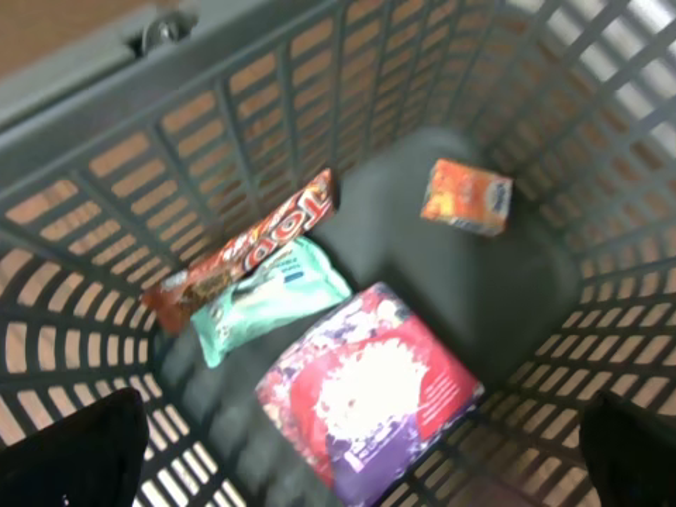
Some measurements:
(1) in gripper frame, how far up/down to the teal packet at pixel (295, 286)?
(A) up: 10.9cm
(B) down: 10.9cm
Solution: B
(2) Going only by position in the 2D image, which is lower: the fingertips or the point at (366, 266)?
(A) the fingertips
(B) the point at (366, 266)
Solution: A
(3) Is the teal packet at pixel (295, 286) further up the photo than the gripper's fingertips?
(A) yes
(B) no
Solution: A
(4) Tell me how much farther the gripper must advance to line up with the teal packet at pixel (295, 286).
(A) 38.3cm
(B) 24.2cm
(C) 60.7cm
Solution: B
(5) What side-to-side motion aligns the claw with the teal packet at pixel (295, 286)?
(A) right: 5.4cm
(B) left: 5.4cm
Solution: B
